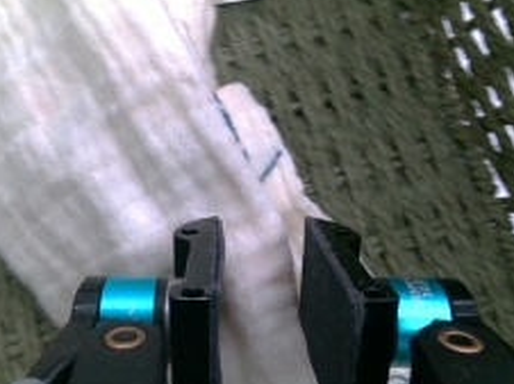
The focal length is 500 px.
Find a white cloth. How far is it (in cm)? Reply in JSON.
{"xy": [101, 153], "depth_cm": 12.0}
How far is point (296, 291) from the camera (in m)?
0.117
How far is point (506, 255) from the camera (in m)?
0.155
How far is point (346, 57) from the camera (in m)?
0.163
